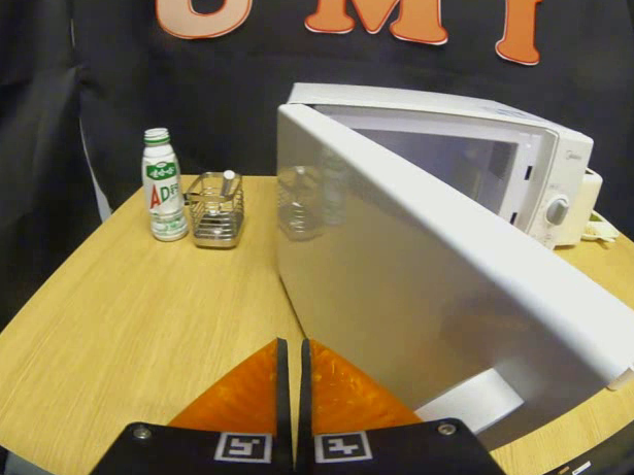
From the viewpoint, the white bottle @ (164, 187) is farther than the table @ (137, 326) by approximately 115 millimetres.
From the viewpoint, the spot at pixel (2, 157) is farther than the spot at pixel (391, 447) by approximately 406 millimetres.
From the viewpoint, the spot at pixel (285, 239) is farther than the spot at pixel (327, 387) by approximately 257 millimetres.
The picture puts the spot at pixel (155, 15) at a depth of 582 millimetres.
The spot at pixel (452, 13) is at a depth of 593 millimetres.
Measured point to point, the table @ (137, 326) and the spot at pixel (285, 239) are 204 millimetres apart.
